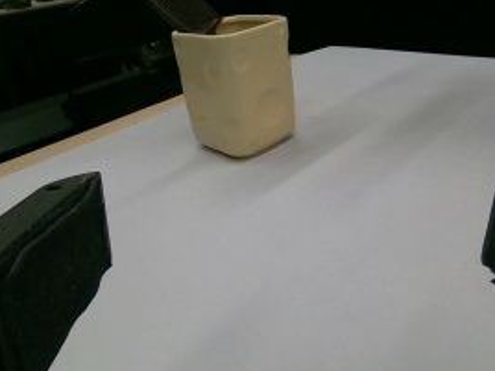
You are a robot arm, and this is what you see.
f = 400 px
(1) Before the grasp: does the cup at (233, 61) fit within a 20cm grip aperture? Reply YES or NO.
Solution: YES
